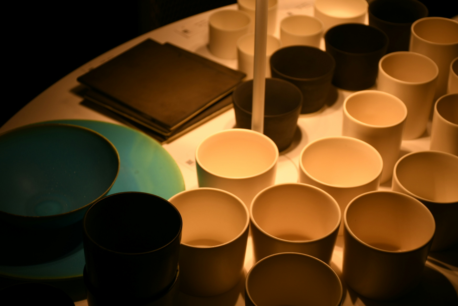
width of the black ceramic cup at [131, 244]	0.081 meters
